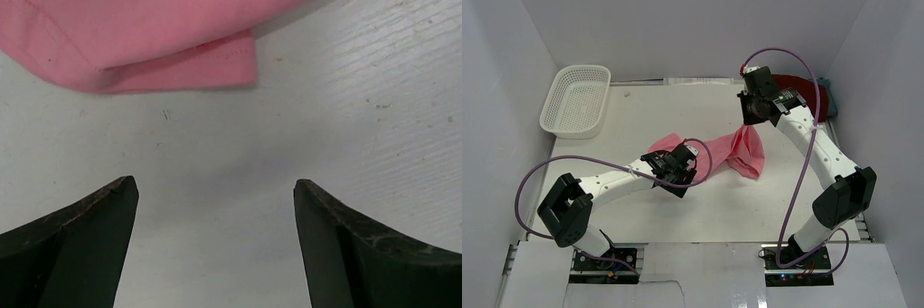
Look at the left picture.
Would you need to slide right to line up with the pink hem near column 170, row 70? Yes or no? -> No.
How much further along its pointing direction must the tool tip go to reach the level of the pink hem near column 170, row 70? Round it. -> Around 2 inches.
